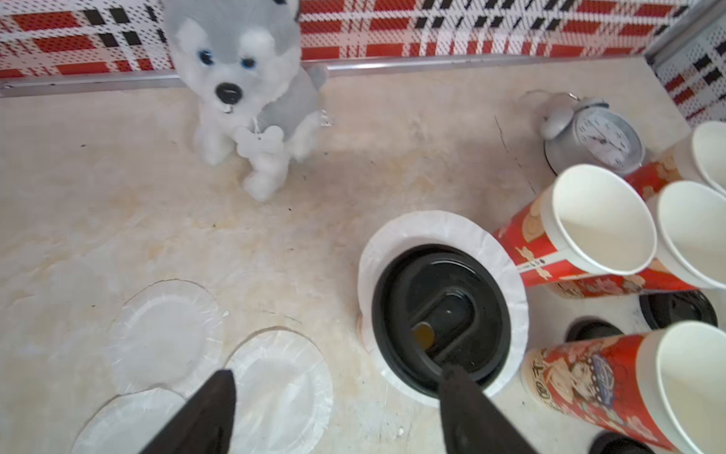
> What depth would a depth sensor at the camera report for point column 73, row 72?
~42.4 cm
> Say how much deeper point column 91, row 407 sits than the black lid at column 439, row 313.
~9.4 cm
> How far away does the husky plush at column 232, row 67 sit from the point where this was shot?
~24.6 cm
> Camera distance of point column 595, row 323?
~42.3 cm
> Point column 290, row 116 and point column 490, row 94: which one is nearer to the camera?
point column 290, row 116
